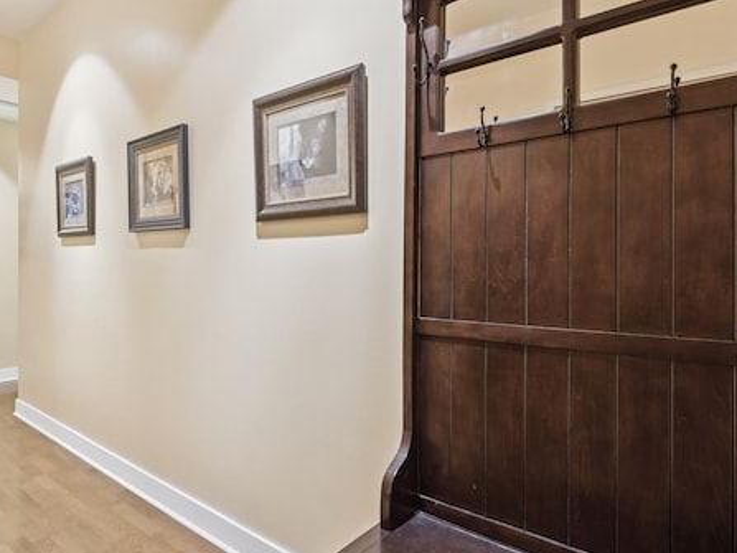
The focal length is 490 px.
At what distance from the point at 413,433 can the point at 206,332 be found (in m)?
1.24

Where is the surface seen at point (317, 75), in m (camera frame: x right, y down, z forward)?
(-0.19, -0.73, 1.75)

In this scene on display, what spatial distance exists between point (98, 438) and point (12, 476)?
1.61 ft

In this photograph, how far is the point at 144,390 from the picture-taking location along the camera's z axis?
8.46 feet

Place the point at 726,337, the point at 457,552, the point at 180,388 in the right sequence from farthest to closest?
the point at 180,388 > the point at 457,552 > the point at 726,337

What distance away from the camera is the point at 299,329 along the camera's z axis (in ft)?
6.01

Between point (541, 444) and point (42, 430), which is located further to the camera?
point (42, 430)

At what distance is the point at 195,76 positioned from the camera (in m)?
2.23

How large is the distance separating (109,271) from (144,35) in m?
1.35

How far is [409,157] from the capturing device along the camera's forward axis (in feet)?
4.48

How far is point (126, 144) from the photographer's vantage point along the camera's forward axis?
2.67m

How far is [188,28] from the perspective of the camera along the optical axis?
7.38ft

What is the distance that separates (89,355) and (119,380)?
1.40 ft

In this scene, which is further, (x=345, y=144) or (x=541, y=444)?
(x=345, y=144)

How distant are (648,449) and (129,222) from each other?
2.59 m

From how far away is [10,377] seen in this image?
4987mm

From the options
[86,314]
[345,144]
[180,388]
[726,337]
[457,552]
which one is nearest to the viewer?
[726,337]

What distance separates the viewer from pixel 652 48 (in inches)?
43.2

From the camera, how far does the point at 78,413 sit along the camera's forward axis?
3.13 metres

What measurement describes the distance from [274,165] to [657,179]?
4.23 ft

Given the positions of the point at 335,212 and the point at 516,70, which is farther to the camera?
the point at 335,212

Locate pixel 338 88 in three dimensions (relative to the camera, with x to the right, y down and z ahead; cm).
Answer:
(-11, -65, 167)

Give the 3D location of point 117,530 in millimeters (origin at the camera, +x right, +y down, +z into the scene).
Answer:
(-1189, 1201, 2227)
